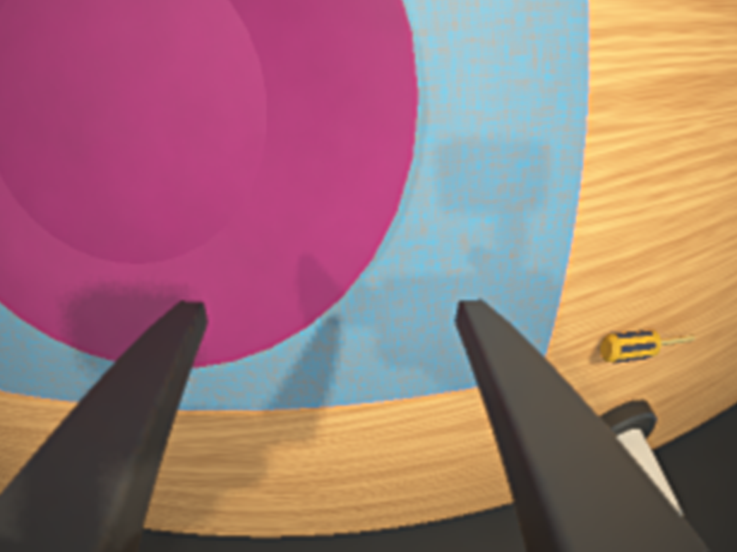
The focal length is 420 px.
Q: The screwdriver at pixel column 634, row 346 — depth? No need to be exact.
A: 24cm
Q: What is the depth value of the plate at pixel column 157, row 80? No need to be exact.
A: 14cm
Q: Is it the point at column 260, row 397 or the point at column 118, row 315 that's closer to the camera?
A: the point at column 118, row 315
